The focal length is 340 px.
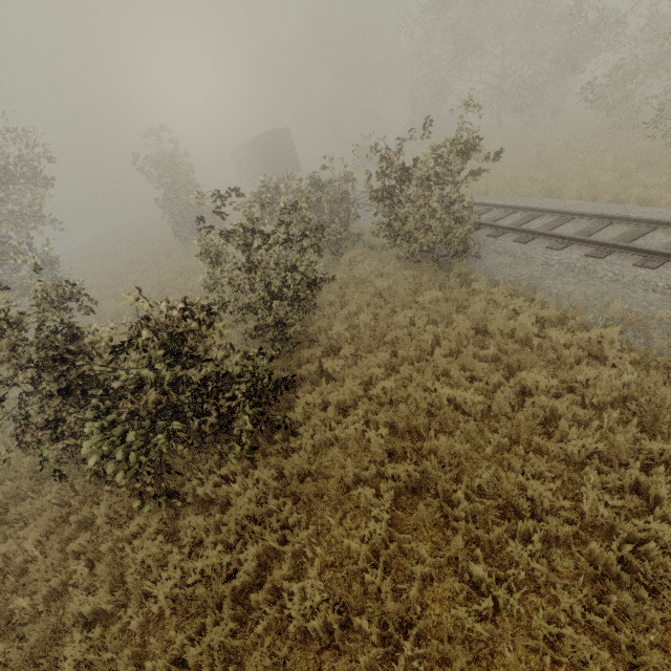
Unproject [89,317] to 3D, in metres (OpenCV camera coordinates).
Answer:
(-11.76, -0.88, 16.05)

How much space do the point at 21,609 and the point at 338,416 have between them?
6.07 meters

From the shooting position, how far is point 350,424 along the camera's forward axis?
21.4 ft

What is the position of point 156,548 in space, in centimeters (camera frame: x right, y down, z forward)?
(-278, 332, 522)

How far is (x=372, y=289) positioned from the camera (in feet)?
35.4

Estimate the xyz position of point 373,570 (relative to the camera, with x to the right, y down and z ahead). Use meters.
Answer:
(0.49, 3.04, 4.34)

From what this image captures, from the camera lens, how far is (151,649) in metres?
4.54

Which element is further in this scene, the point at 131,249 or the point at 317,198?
the point at 131,249

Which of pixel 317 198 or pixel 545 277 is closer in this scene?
pixel 545 277

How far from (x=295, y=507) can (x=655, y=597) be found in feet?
14.7

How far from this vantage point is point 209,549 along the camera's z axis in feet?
16.9

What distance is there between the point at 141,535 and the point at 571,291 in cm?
1000

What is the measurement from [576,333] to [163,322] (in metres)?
7.96

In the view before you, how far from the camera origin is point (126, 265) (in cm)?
2438

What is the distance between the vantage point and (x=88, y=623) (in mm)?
4961

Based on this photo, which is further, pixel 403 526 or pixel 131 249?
pixel 131 249

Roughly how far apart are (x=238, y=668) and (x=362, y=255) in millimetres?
11833

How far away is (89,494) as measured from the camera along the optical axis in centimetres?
682

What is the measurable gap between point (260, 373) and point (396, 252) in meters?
8.70

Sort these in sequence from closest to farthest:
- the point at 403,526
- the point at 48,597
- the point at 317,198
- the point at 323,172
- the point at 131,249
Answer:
the point at 403,526 → the point at 48,597 → the point at 317,198 → the point at 131,249 → the point at 323,172

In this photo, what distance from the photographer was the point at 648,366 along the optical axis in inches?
234

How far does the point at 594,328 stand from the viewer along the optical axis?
645cm

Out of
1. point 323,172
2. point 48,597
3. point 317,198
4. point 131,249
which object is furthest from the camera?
point 323,172
